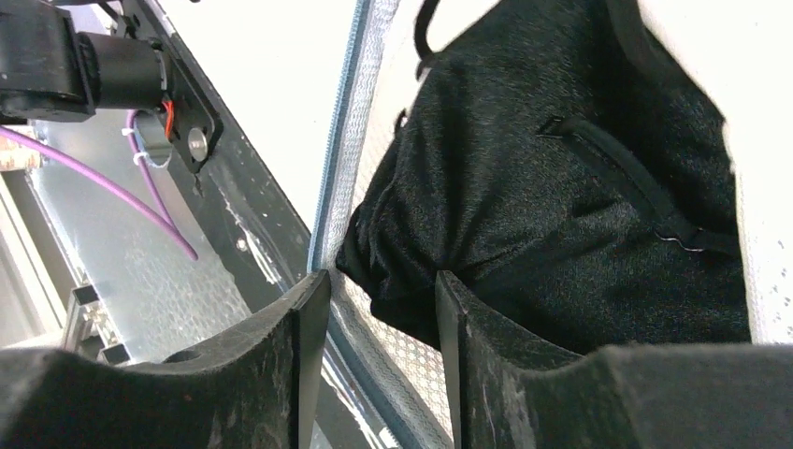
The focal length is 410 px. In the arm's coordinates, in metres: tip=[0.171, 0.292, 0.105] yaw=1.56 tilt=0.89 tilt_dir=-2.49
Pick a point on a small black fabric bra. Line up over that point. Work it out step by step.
Small black fabric bra: pixel (561, 187)
Where the gripper would land: (393, 271)
Gap right in the image ≈ 0.051 m
Gap up in the image ≈ 0.034 m
Image right, in the arm's axes = (cos(yaw), sin(yaw)) = (cos(1.56), sin(1.56)) = (0.011, 1.000)
Image up, in the arm's axes = (-sin(yaw), cos(yaw)) = (-1.000, 0.011)
Move = gap right * image right + gap up * image up = 0.051 * (0.011, 1.000) + 0.034 * (-1.000, 0.011) = (-0.033, 0.051) m
New position = tip + move = (0.171, 0.292) + (-0.033, 0.051) = (0.138, 0.343) m
Distance to move = sqrt((-0.033)^2 + 0.051^2) = 0.061 m
Lined up already (within 0.02 m)? 0.061 >= 0.02, so no
